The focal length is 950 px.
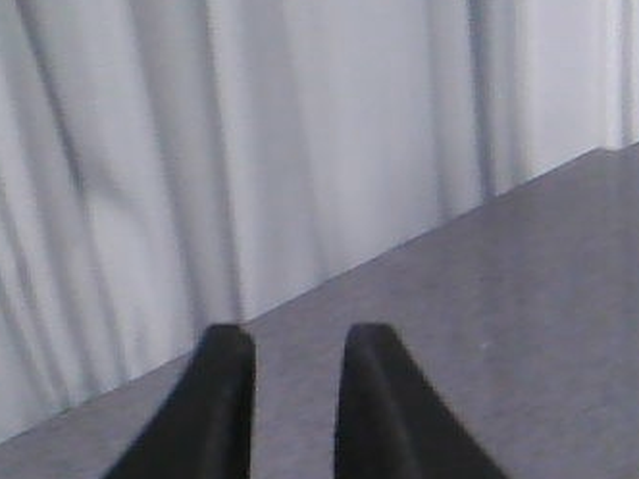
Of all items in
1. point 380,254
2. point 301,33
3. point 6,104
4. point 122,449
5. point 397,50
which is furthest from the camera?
point 380,254

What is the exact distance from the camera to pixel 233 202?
0.741 meters

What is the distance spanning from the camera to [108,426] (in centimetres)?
67.8

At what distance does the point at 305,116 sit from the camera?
79.1cm

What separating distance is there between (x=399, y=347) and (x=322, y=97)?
0.706 m

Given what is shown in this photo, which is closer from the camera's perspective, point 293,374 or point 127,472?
point 127,472

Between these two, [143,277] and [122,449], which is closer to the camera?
[122,449]

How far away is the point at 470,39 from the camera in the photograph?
34.79 inches

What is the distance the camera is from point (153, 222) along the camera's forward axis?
68.6cm

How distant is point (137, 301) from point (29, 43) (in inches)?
8.18

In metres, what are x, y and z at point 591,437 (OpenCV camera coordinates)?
(0.176, 0.127, 0.645)

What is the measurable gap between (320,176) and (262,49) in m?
0.154

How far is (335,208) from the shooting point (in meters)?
0.850

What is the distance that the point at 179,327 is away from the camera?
2.420 ft

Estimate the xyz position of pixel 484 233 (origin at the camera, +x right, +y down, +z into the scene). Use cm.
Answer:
(15.8, -0.6, 92.4)

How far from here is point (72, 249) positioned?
0.664 metres

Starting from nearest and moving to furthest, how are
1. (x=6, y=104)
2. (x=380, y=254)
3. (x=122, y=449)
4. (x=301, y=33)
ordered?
(x=6, y=104)
(x=122, y=449)
(x=301, y=33)
(x=380, y=254)

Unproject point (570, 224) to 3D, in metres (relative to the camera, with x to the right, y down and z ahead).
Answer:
(0.243, -0.016, 0.931)

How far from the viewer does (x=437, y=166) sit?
889mm

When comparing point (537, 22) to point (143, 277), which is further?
point (537, 22)

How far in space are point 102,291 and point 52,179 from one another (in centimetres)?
10.6

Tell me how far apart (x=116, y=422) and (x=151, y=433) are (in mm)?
619

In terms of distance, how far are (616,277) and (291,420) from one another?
33.0 cm
